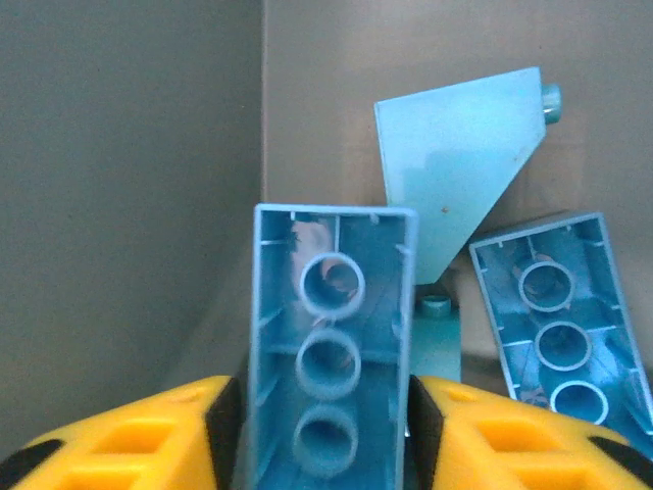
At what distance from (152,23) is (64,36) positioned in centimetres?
2.5

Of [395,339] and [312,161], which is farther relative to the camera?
[312,161]

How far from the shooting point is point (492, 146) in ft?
0.303

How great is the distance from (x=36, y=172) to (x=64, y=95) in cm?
1.5

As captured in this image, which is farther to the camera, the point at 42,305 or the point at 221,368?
the point at 221,368

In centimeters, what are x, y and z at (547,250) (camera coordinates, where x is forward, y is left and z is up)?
(10.8, -6.2, -0.1)

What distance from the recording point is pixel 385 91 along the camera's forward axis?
13.1 centimetres

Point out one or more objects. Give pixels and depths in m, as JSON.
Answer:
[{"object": "light blue plastic brick", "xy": [332, 347], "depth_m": 0.095}]

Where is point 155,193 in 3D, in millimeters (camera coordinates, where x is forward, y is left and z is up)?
(97, 40, 13)

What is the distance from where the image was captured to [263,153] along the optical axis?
14.6 centimetres

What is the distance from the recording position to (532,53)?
4.59 inches

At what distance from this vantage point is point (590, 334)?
0.335 feet

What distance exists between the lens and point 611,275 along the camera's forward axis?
0.095 metres

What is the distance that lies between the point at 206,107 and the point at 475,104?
0.235ft

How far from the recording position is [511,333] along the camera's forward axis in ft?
0.370

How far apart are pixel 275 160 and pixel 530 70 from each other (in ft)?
0.277

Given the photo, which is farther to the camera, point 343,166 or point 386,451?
point 343,166

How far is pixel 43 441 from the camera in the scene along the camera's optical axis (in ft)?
0.204
